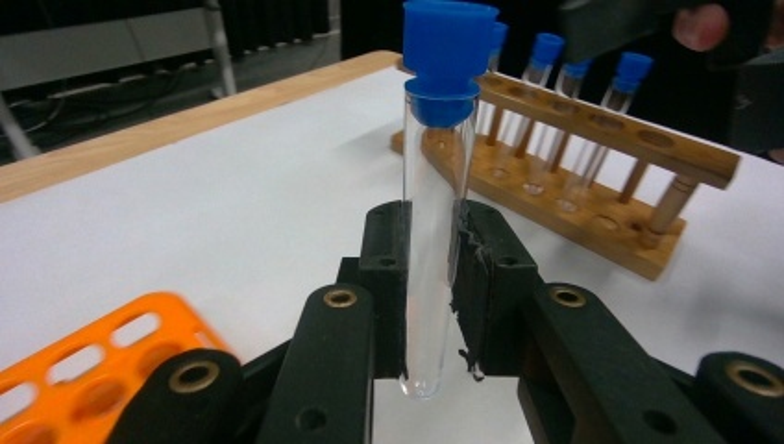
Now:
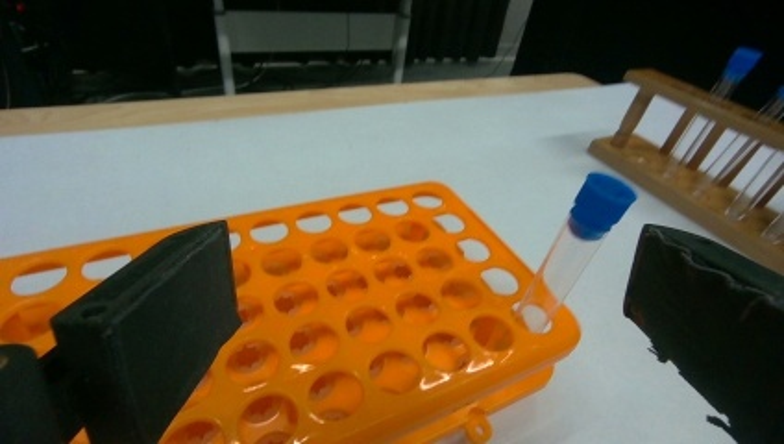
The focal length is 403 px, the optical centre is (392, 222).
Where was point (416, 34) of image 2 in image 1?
[237, 22]
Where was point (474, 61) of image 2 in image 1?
[310, 40]
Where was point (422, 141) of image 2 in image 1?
[192, 193]
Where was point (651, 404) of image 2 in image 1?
out of view
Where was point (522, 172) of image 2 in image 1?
[317, 200]
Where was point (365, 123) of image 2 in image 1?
[114, 188]
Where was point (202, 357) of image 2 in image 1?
on the gripper
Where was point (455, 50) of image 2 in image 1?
[285, 33]
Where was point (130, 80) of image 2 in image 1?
out of view
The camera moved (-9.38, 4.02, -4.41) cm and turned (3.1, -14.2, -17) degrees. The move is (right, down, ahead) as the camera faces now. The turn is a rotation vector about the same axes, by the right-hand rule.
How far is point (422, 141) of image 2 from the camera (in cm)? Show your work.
Match in image 1: (192, 193)
Lens distortion: small
With the camera's turn undone = (192, 193) rotated by (-3.1, 14.2, 17) degrees = (317, 178)
Disparity in x = 317 − 422 = -105 px
Pixels from centre = 317 − 392 = -75 px
Depth = (focal length × move right − pixels from centre × move ahead) ÷ disparity = (403 × (-9.38) − (-75) × (-4.41)) ÷ (-105) = (-3780.14 − 330.75) ÷ (-105) = -4110.89 ÷ (-105) = 39.2 cm
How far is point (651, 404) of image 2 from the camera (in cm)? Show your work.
Match in image 1: out of view, so can't triangulate
Depth by eye ≈ 20.2 cm
